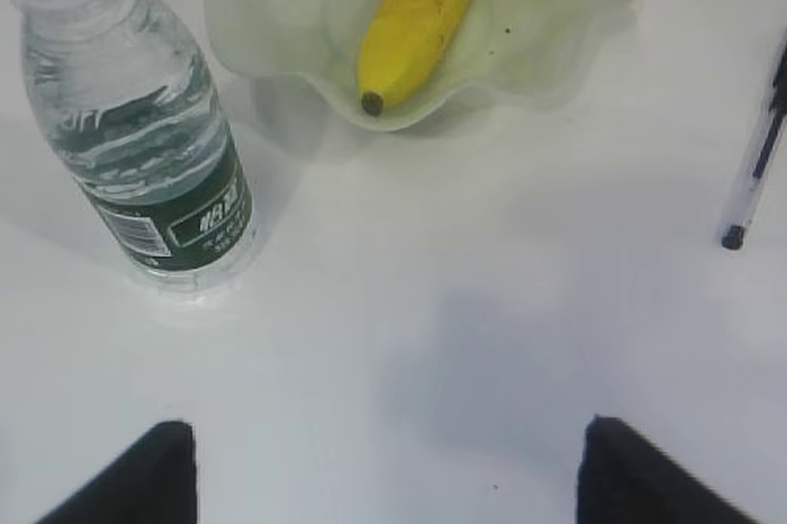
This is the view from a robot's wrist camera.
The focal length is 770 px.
Distance from the jaw tips to the bottle at <122, 94> along the approach axis?
=> about 136 millimetres
How far in the gripper's pointing direction does the banana at <421, 8> lie beyond the fingertips?
=> about 286 millimetres
wrist camera: gripper needs up or down to point at the banana at <421, 8>?
=> up
gripper has to go right for the bottle at <122, 94>? Yes or no?
=> no
how far up or down should you move the gripper, in its own frame, to line up on the bottle at <122, 94>?
=> 39 millimetres up
Which way should the end effector shift to line up with the banana at <421, 8>, left or right?
=> right
